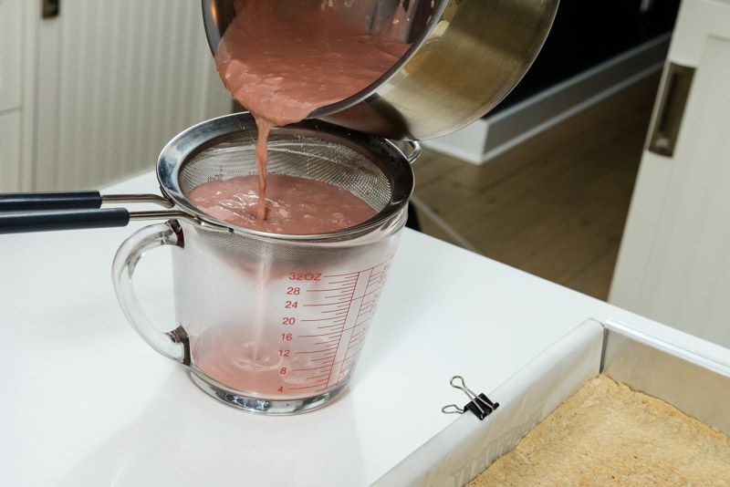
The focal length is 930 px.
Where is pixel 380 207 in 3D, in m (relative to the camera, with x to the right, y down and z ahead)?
(0.01, -0.03, 0.89)

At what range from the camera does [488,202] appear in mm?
3041

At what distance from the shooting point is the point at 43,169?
7.07 ft

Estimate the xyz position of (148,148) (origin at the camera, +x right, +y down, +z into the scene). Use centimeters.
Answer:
(-56, -25, 240)

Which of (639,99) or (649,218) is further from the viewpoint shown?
(639,99)

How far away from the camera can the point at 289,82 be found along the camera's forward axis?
87cm

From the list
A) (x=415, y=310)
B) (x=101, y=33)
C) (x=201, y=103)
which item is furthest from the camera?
(x=201, y=103)

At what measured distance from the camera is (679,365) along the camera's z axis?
92 cm

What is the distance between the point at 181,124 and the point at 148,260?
1.47 metres

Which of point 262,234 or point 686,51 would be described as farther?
point 686,51

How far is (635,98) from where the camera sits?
3.97 metres

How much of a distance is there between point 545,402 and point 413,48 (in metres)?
0.36

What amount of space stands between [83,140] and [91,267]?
1280 millimetres

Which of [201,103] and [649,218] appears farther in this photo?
[201,103]

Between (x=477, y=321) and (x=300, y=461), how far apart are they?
1.02 ft

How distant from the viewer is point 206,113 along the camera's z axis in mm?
2529

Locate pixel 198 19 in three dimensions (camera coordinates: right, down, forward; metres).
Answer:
(-0.42, -0.56, 2.34)

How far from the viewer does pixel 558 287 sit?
3.66ft

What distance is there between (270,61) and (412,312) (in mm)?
320

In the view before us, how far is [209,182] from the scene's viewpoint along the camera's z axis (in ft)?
2.88

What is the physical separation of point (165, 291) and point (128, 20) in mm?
1328

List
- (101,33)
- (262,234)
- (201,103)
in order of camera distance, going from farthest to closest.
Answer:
(201,103) → (101,33) → (262,234)

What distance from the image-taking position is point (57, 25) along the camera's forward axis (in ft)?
6.59
